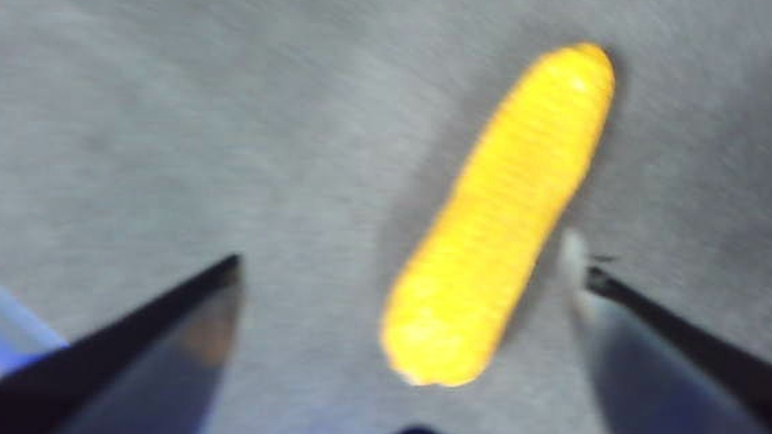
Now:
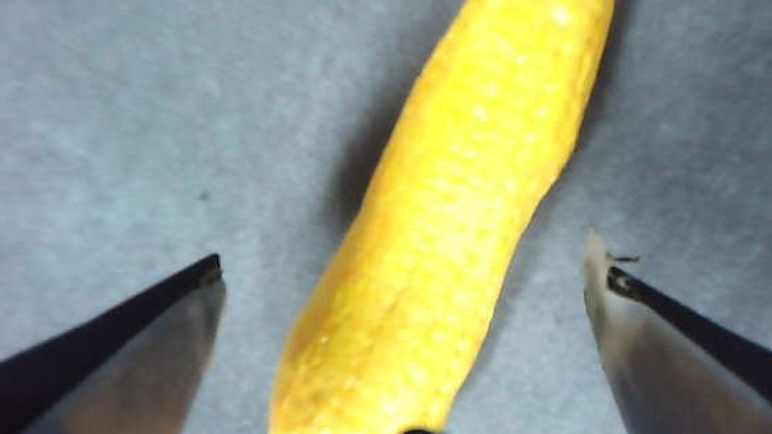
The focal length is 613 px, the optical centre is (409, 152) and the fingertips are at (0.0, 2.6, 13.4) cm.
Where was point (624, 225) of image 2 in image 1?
[621, 230]
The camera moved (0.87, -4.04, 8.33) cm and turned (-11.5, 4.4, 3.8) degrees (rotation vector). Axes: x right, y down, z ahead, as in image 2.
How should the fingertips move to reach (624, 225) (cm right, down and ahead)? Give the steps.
In image 1: (621, 230)
Lens distortion: small
Without the rotation = (621, 230) rotated by (11.5, -4.4, -3.8) degrees = (569, 94)
Disparity in y = 94 − 225 = -131 px
Pixels from centre = 94 − 152 = -58 px
Depth = (focal length × move down − pixels from centre × move ahead) / disparity = (613 × (-4.04) − (-58) × 8.33) / (-131) = (-2476.52 − (-483.14)) / (-131) = -1993.38 / (-131) = 15.2 cm
Right of the camera = (x − centre x) × depth / focal length = (624 − 409) × 15.2 / 613 = 5.3 cm
Down from the camera = (y − centre y) × depth / focal length = (225 − 152) × 15.2 / 613 = 1.8 cm
Offset = (right, down, depth) − fingertips = (5.3, 1.8, 15.2) − (0.0, 2.6, 13.4) = (5.3, -0.8, 1.8) cm
Between the fingers? no
